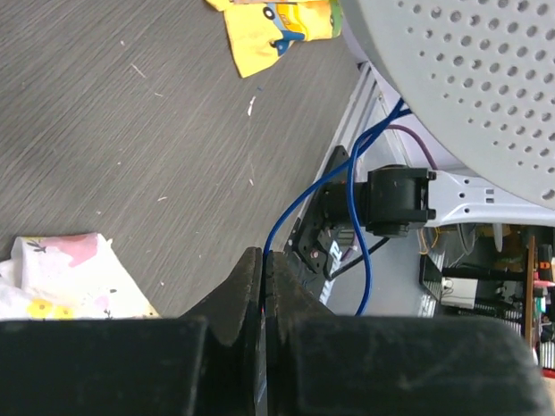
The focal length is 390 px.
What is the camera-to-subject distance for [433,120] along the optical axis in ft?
0.346

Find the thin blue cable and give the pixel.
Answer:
(319, 183)

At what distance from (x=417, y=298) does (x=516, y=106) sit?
2.770 feet

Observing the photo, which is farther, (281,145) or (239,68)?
(281,145)

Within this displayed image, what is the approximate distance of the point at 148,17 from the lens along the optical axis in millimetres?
345

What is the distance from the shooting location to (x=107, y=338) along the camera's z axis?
0.033 metres

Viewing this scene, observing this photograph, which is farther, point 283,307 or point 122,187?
point 122,187

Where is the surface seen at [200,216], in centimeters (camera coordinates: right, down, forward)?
(-7.7, 0.8, 38.4)

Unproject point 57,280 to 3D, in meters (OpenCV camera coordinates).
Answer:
(-0.143, 0.047, 0.246)

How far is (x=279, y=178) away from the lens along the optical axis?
19.31 inches

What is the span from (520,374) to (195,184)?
36.6 centimetres

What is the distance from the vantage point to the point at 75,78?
0.954 feet

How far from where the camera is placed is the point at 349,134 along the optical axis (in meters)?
0.646

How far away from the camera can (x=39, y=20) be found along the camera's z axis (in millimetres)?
272

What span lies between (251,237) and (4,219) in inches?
9.78

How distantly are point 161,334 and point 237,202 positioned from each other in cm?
39.6

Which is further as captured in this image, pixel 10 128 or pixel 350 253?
pixel 350 253

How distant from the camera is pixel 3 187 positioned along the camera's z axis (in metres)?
0.250
